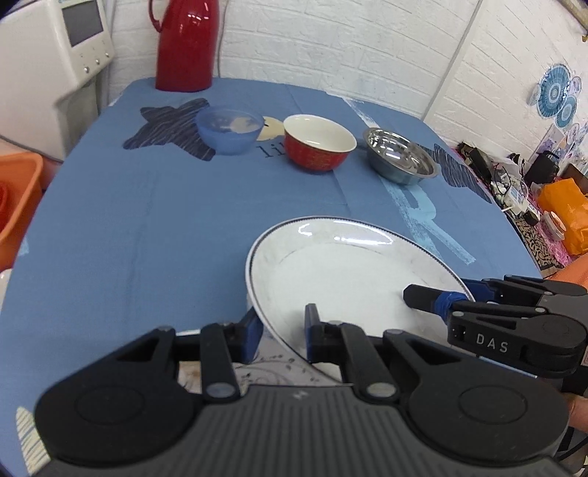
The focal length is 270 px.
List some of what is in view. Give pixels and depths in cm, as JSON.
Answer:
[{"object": "blue tablecloth", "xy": [147, 228], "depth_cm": 25.9}]

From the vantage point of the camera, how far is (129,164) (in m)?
0.31

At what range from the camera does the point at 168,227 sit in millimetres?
267

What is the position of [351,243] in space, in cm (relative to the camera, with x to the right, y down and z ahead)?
(4.0, 0.0, 23.1)

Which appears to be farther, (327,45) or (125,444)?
(327,45)

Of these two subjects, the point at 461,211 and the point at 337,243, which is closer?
the point at 337,243

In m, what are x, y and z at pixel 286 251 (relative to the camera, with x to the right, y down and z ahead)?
(-0.013, 0.006, 0.201)

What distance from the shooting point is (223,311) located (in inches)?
9.04

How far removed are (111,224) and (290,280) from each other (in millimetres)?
215

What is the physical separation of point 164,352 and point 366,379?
0.06 metres

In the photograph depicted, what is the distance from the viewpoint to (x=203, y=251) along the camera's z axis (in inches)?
10.28

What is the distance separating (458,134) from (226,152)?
3.060 ft

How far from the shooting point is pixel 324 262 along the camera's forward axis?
8.20 inches

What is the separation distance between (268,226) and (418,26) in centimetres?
73.8

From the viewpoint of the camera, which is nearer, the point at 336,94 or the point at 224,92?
the point at 224,92

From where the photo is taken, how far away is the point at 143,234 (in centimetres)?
25.2

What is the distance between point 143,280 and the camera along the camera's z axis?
222 millimetres

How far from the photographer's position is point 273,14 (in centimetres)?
48.7
